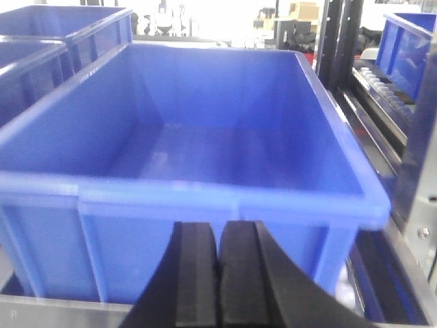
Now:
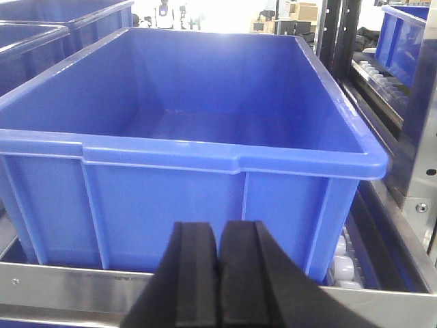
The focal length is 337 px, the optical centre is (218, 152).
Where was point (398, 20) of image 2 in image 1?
[399, 28]
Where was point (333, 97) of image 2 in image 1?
[333, 126]
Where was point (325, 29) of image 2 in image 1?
[326, 36]
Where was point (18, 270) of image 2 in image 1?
[17, 306]
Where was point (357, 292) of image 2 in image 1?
out of view
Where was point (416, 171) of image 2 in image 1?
[419, 196]
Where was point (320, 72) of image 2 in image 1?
[320, 95]
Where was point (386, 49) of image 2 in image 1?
[387, 56]
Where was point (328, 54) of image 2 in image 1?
[329, 63]
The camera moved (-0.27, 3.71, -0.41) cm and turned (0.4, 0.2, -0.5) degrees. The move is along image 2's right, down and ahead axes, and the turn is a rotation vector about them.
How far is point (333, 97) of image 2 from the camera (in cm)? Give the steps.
Match in image 1: (333, 126)
Lens distortion: small
With the camera's turn undone = (333, 126) rotated by (-0.4, -0.2, 0.5) degrees = (332, 129)
Disparity in y = 129 - 97 = 32 px
Pixels from centre = 129 - 152 = -23 px
Depth = (focal length · move down - pixels from centre · move ahead) / disparity = (337 · 3.71 - (-23) · (-0.41)) / 32 = (1250.27 - 9.43) / 32 = 1240.84 / 32 = 38.8 cm
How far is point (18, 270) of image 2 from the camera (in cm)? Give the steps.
Match in image 1: (17, 306)
Lens distortion: small
With the camera's turn undone = (17, 306) rotated by (-0.4, -0.2, 0.5) degrees = (13, 307)
Disparity in y = 307 - 270 = 37 px
Pixels from centre = 307 - 152 = 155 px
Depth = (focal length · move down - pixels from centre · move ahead) / disparity = (337 · 3.71 - 155 · (-0.41)) / 37 = (1250.27 - (-63.55)) / 37 = 1313.82 / 37 = 35.5 cm
